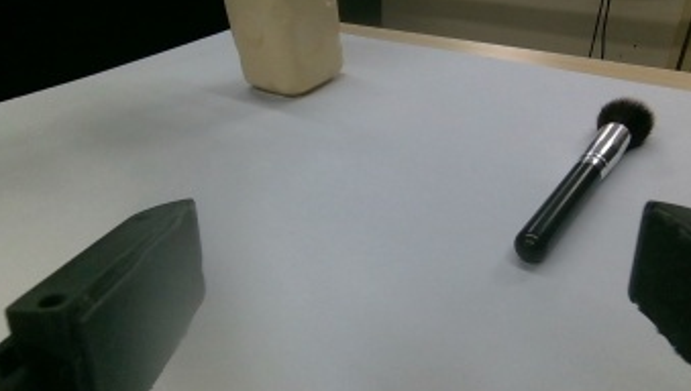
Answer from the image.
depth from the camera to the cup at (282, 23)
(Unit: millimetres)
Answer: 372 mm.
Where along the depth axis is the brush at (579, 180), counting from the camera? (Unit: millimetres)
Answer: 237 mm.
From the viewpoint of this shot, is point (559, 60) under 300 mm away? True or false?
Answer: False.
